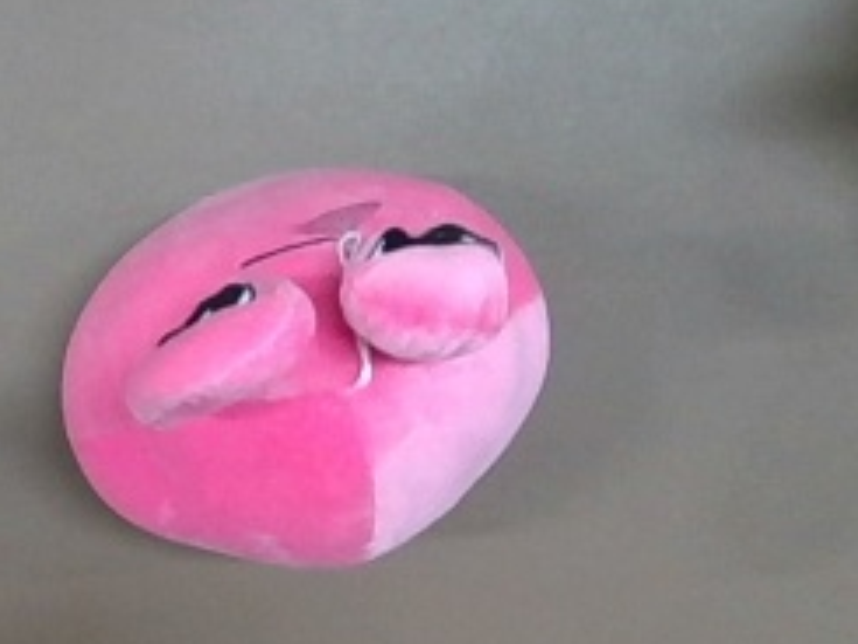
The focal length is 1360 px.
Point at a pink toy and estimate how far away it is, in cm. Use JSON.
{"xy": [309, 358], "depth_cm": 43.7}
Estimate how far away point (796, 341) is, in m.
0.591
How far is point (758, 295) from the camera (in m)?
0.588
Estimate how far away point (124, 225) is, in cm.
58.9
